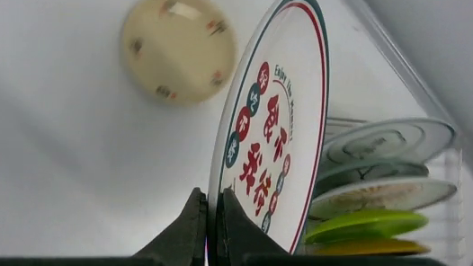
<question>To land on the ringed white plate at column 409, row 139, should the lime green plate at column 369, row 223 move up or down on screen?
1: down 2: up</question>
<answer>2</answer>
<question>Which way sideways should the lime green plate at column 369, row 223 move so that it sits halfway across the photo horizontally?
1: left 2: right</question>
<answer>1</answer>
